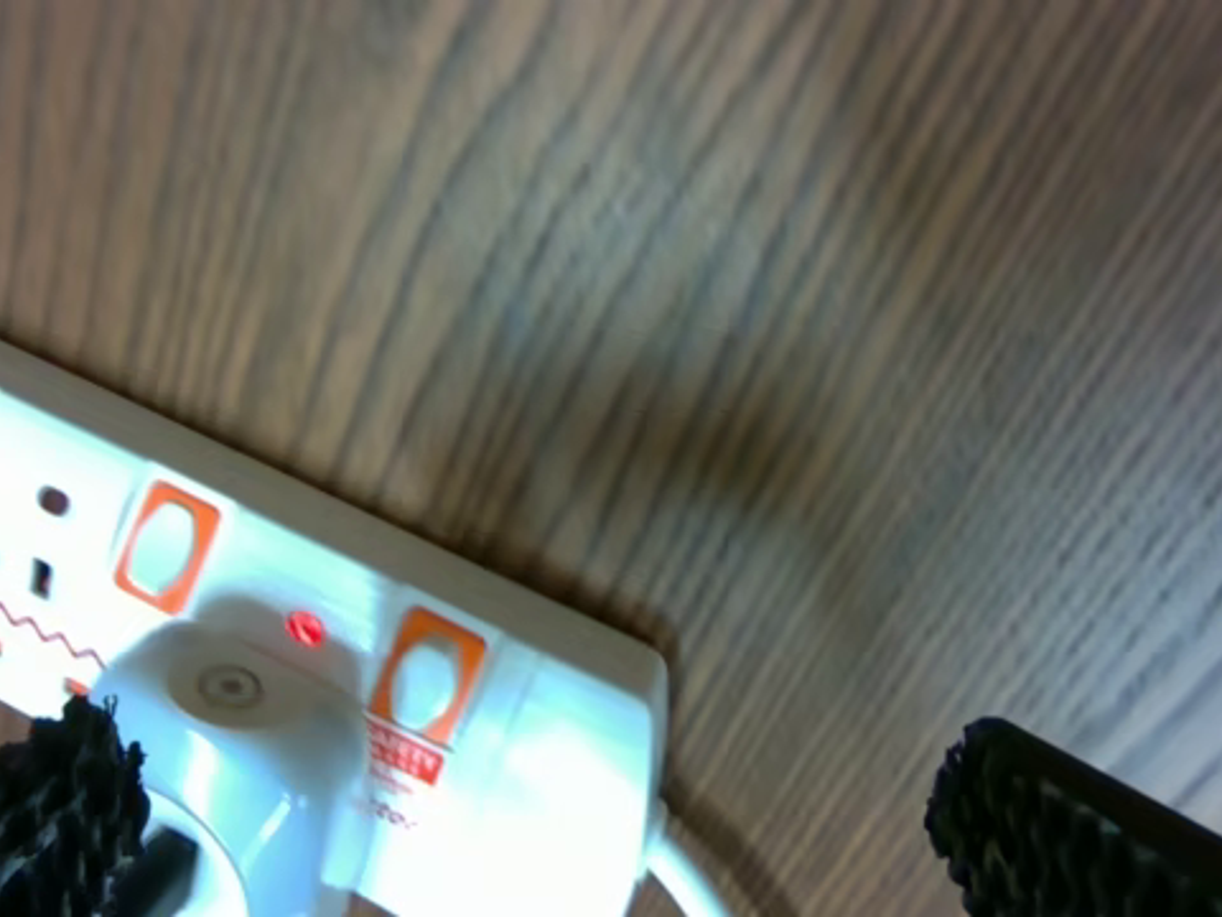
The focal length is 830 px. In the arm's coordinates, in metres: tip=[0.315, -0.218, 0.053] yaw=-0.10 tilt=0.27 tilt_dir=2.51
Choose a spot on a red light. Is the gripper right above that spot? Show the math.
Red light: pixel (304, 625)
Spot straight below the gripper: (637, 548)
Gap right in the picture ≈ -0.056 m
Gap up in the picture ≈ -0.012 m
Picture right, in the arm's axes = (cos(yaw), sin(yaw)) = (cos(-0.10), sin(-0.10)) = (0.995, -0.100)
Picture up, in the arm's axes = (-sin(yaw), cos(yaw)) = (0.100, 0.995)
Move = gap right × picture right + gap up × picture up = -0.056 × (0.995, -0.100) + (-0.012) × (0.100, 0.995) = (-0.057, -0.006) m
Goal = tip + move = (0.315, -0.218) + (-0.057, -0.006) = (0.258, -0.224) m
Distance to move = √((-0.057)² + (-0.006)²) = 0.057 m
Lined up (within 0.02 m)? 0.057 ≥ 0.02, so no
